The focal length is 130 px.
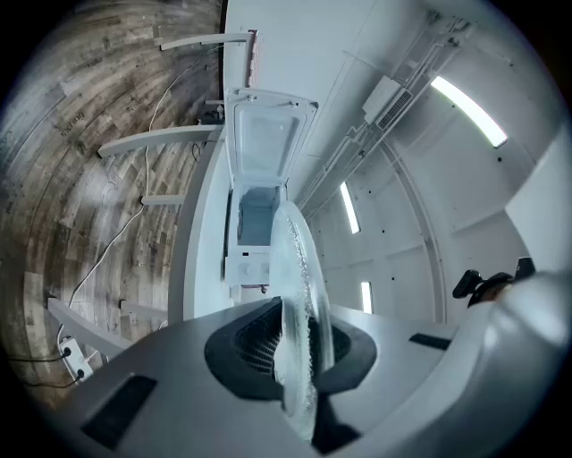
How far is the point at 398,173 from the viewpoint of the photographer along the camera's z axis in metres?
2.206

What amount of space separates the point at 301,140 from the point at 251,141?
0.163 metres

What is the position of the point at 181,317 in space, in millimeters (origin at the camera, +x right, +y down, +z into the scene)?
(-204, 170, 194)

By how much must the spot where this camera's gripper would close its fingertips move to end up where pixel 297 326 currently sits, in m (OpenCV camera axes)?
(0.000, 0.020, -0.022)

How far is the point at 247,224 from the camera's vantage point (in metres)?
0.768

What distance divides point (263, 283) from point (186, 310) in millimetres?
268

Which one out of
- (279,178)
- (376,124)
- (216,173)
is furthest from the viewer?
(376,124)

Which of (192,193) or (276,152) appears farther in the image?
(276,152)

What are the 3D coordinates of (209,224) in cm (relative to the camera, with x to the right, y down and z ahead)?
(-19.9, -1.1, 31.8)

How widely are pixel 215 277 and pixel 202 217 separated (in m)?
0.204

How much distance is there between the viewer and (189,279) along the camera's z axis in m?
0.216

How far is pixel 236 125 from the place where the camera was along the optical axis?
327 millimetres

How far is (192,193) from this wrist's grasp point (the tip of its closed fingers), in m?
0.338

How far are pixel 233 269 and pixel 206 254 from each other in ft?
0.497

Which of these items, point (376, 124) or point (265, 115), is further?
point (376, 124)

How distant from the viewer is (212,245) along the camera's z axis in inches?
13.58

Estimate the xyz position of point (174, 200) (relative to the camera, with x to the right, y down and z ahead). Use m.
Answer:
(-0.768, -0.196, 0.756)

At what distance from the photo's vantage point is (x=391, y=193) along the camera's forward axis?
247.3 cm

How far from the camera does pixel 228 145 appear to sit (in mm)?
388

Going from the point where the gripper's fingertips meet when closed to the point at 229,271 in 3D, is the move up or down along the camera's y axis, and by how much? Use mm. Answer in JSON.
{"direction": "down", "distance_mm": 87}

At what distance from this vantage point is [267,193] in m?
0.693

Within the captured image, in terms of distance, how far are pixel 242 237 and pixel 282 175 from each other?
0.404m

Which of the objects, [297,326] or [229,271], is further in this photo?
[229,271]

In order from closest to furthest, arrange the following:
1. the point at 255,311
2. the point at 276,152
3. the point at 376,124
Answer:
the point at 255,311 < the point at 276,152 < the point at 376,124

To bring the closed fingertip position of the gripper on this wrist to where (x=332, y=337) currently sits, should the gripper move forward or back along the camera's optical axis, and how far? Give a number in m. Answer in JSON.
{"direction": "back", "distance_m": 0.047}

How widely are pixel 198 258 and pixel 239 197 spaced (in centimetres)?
35.5

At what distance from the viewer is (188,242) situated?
0.816 ft
